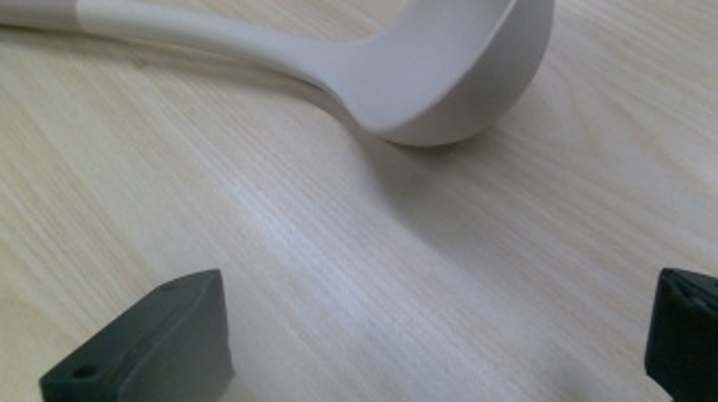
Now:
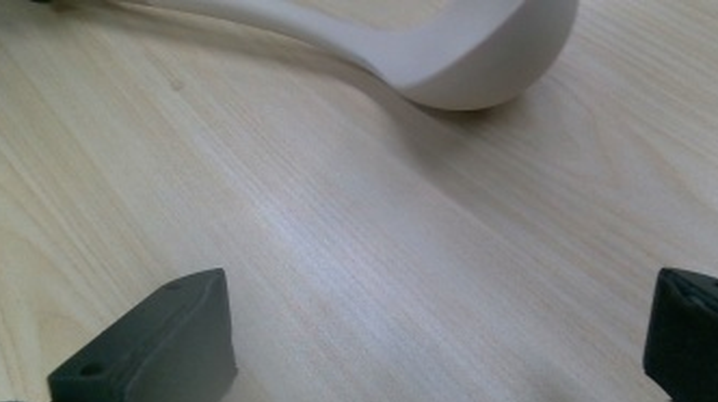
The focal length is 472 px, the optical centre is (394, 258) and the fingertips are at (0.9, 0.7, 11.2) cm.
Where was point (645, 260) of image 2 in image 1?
[629, 229]
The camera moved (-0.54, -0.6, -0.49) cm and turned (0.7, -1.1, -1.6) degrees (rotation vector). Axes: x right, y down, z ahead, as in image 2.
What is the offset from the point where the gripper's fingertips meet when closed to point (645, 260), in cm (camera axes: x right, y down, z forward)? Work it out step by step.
Match in image 1: (629, 229)
Lens distortion: small
With the camera's turn undone = (629, 229) rotated by (-0.7, 1.1, 1.6) degrees = (641, 241)
Shift in y = 241 - 260 = -19 px
Pixels from centre = 241 - 258 = -17 px
Depth = (focal length * move down - pixels from centre * move ahead) / shift = (472 * (-0.6) - (-17) * (-0.49)) / (-19) = (-283.2 - 8.33) / (-19) = -291.53 / (-19) = 15.3 cm
Right of the camera = (x - centre x) * depth / focal length = (645 - 394) * 15.3 / 472 = 8.1 cm
Down from the camera = (y - centre y) * depth / focal length = (260 - 258) * 15.3 / 472 = 0.1 cm
From the fingertips = (right, down, depth) - fingertips = (8.1, 0.1, 15.3) - (0.9, 0.7, 11.2) = (7.2, -0.6, 4.1) cm
Between the fingers? no
